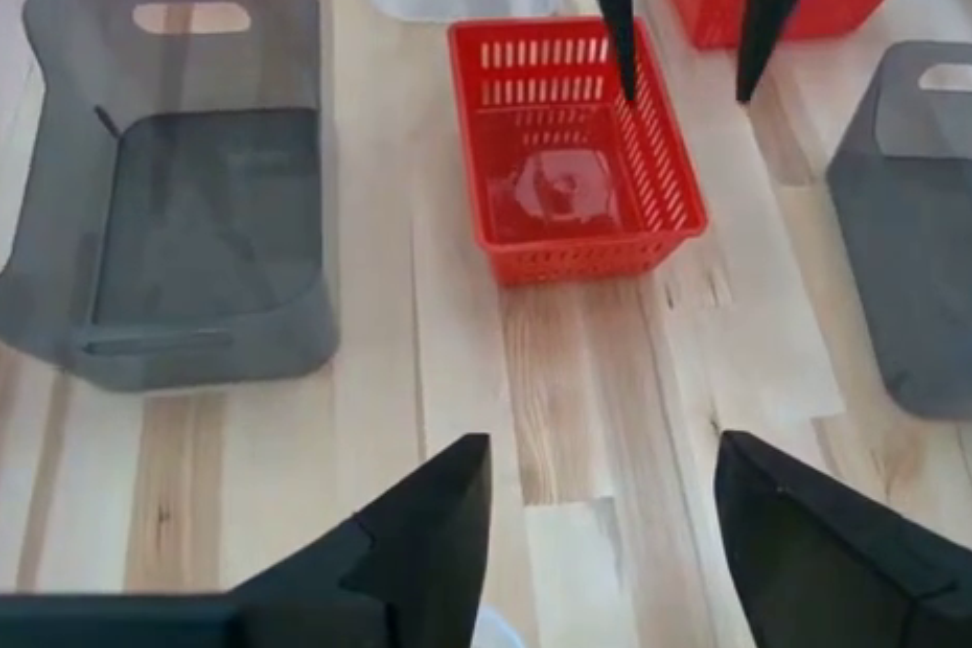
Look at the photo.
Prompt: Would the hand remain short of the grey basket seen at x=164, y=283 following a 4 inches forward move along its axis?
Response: Yes

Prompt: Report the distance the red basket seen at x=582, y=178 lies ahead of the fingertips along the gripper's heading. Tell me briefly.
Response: Something like 13.0 inches.

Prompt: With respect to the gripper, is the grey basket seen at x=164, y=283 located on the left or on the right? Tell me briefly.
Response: Left, judging by the image.

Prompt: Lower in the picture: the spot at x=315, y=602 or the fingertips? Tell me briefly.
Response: The spot at x=315, y=602 is lower in the picture.

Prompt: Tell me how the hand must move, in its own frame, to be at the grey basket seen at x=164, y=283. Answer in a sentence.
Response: Go 8.4 inches to the left, 1.6 inches down and 10.1 inches forward.

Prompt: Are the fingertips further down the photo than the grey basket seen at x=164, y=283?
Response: Yes.

